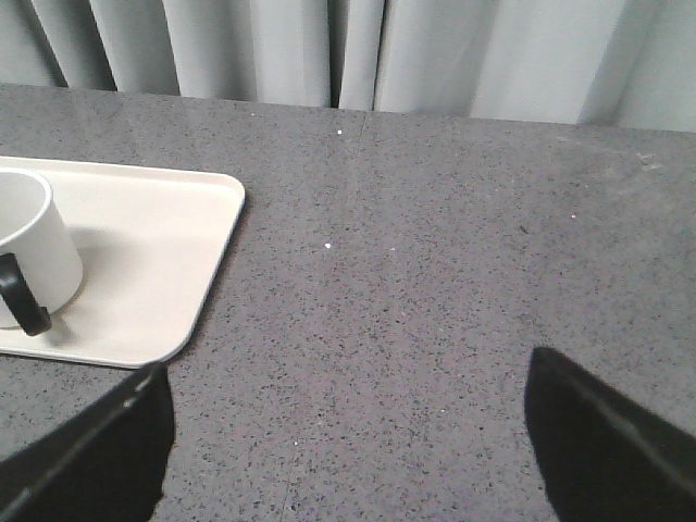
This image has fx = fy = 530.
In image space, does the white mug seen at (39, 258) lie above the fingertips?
yes
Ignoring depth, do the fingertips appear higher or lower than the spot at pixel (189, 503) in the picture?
higher
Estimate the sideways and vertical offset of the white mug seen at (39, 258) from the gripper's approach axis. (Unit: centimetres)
22.3 cm left, then 7.1 cm down
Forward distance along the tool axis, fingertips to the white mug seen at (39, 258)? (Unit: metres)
0.259 m
